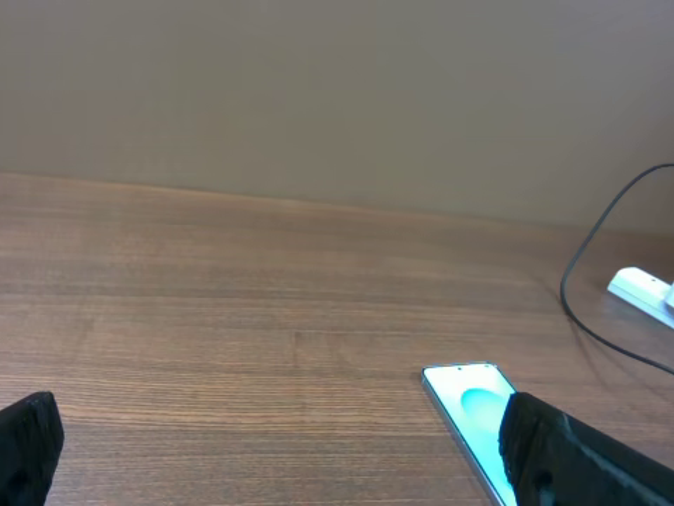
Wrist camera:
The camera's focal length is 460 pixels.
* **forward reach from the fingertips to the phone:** 20 centimetres
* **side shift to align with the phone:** Right 14 centimetres
